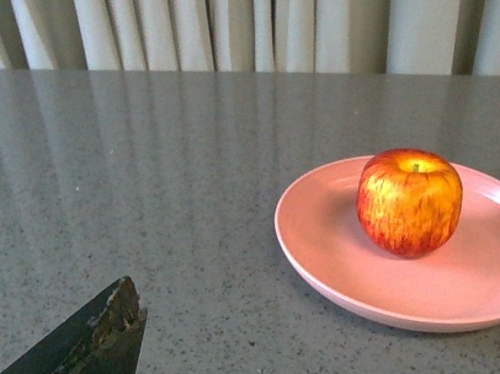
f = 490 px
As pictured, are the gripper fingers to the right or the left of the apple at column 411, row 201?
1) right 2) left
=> 2) left
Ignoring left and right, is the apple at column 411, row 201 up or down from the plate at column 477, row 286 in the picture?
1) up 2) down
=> 1) up
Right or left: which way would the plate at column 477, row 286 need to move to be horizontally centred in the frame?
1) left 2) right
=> 1) left
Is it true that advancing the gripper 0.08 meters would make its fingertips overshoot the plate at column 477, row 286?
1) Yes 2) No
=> 2) No
